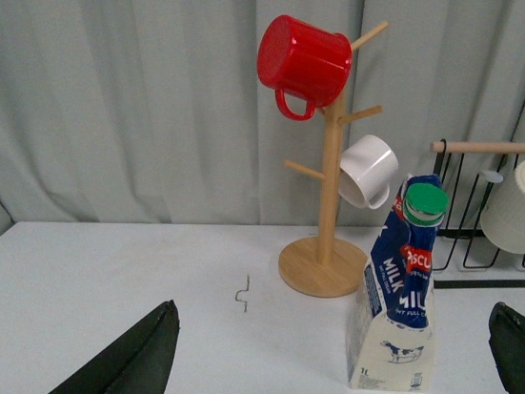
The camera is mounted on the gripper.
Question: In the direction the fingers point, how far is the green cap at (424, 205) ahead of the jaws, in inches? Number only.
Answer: 6.2

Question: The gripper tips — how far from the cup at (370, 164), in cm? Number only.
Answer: 37.5

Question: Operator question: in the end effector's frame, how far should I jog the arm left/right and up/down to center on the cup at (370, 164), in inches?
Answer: right by 3.3 and down by 3.8

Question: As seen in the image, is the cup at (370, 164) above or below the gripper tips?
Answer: above

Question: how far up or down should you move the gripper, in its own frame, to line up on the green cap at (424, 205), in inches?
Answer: down by 2.0

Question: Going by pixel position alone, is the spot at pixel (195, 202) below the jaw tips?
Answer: no

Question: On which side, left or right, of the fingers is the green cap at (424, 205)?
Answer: right

